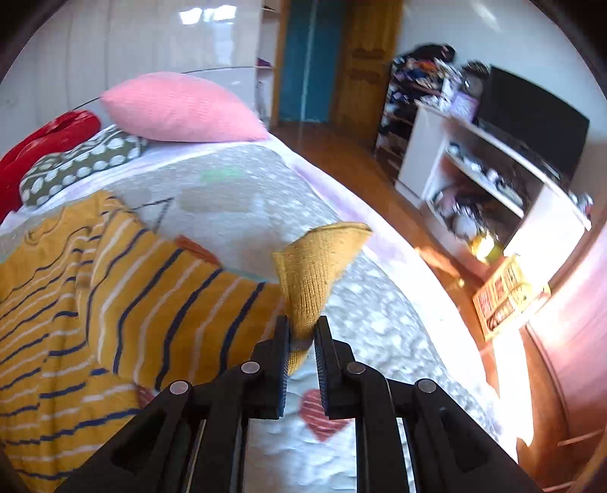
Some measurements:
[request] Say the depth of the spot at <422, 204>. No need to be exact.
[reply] Somewhere near 131 cm.
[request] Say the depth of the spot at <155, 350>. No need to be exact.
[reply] Somewhere near 14 cm.
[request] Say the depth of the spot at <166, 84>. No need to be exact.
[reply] Somewhere near 30 cm.
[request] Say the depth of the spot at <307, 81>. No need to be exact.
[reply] Somewhere near 227 cm.
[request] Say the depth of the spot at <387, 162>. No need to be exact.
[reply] Somewhere near 189 cm.
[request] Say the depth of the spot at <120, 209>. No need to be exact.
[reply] Somewhere near 22 cm.
